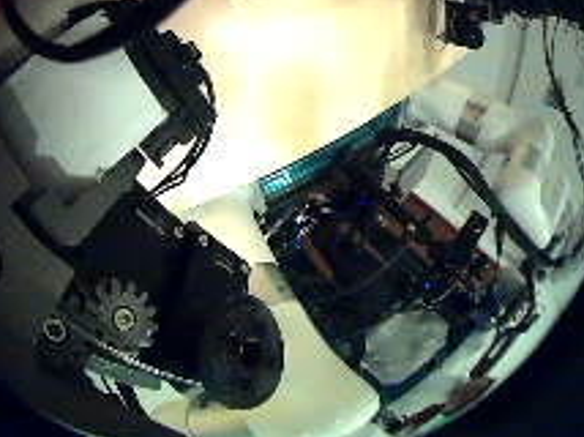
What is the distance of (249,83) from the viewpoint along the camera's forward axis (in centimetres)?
13.6

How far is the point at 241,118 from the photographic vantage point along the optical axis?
159 mm

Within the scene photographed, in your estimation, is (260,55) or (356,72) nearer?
(260,55)

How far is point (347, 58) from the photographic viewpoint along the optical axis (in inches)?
6.49

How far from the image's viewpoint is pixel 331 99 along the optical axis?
0.642 ft

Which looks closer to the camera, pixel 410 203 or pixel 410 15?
pixel 410 15

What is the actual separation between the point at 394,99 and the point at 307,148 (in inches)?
6.46

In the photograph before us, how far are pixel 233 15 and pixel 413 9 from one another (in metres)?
0.252

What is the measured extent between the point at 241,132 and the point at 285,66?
0.233 feet

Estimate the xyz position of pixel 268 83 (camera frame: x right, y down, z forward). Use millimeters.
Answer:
(-17, -107, 144)

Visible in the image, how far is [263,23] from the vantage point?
100mm

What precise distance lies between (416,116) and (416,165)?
3.110 ft

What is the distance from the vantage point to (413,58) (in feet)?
0.735

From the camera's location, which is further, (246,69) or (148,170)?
(148,170)

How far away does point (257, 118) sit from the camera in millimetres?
168

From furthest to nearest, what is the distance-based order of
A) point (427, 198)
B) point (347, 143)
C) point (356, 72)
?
1. point (427, 198)
2. point (347, 143)
3. point (356, 72)

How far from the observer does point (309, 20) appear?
114 mm

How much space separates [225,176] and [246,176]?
0.025 metres

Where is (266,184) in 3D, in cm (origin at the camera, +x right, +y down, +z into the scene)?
(-3.8, -5.0, 31.7)

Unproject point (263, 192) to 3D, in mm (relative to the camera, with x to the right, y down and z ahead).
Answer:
(-44, -39, 329)

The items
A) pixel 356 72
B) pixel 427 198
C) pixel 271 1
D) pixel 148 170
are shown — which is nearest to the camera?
pixel 271 1

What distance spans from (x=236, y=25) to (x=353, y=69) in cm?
14.1

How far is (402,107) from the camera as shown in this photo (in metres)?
0.364
